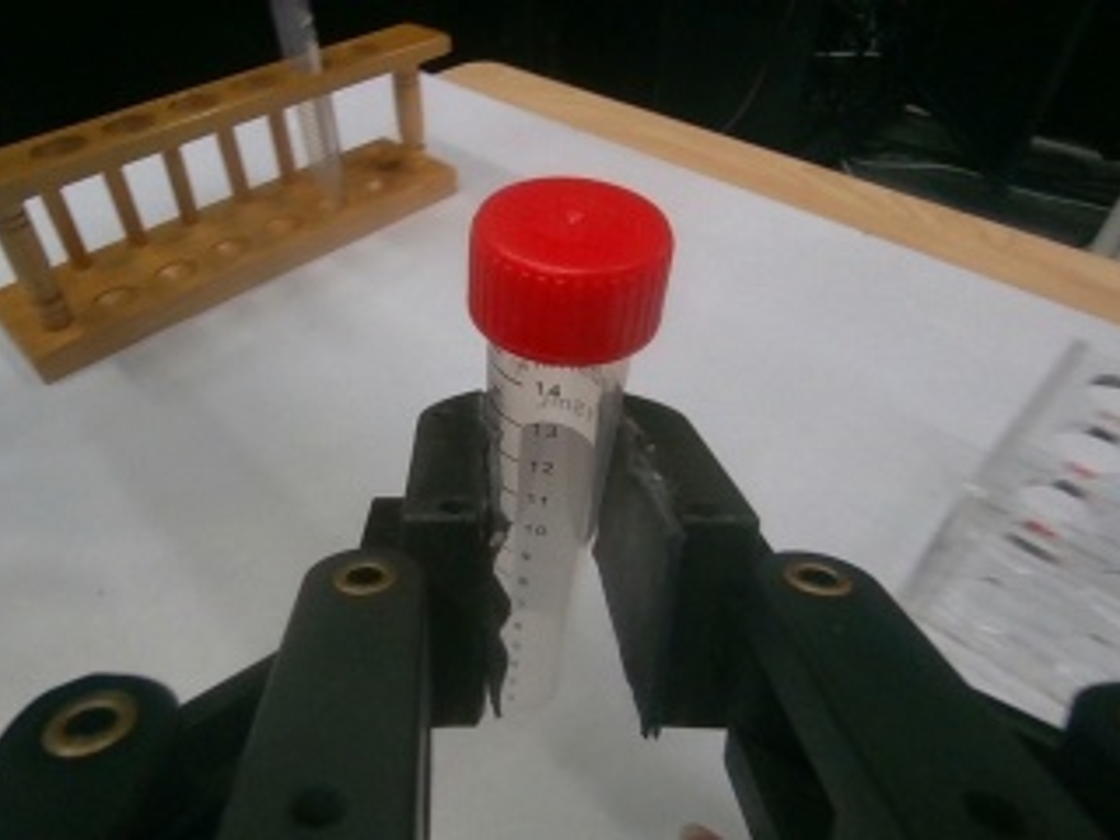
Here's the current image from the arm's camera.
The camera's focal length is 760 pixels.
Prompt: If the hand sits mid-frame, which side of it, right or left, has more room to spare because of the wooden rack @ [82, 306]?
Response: Right

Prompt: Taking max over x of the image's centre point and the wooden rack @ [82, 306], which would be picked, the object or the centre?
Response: The centre

